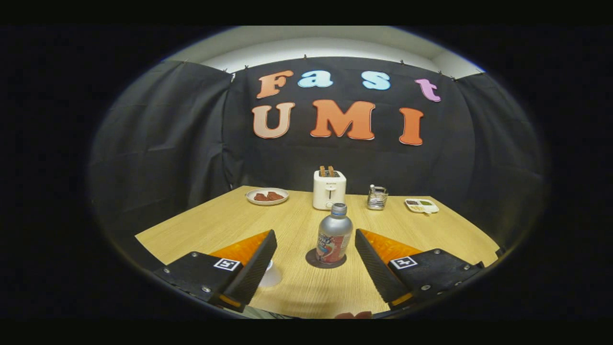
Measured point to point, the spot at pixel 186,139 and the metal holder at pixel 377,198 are 118.0 cm apart.
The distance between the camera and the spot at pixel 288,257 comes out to 36.6 cm.
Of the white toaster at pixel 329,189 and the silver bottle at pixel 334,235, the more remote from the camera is the white toaster.
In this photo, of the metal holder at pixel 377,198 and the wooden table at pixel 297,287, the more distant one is the metal holder.
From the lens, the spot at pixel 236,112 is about 93.3 cm away.
